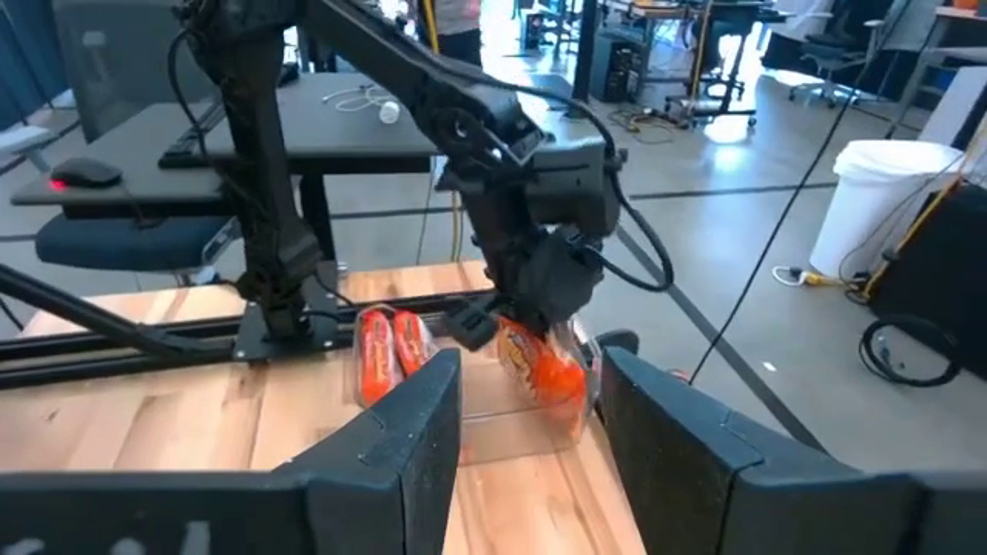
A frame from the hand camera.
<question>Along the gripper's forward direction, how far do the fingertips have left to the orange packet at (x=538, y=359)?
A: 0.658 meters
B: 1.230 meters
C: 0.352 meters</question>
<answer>C</answer>
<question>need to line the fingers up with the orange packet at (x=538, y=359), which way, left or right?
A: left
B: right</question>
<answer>B</answer>
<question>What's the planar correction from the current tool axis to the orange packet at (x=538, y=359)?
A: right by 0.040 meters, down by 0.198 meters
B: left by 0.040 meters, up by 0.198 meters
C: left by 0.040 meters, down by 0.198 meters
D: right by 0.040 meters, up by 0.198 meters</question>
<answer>A</answer>
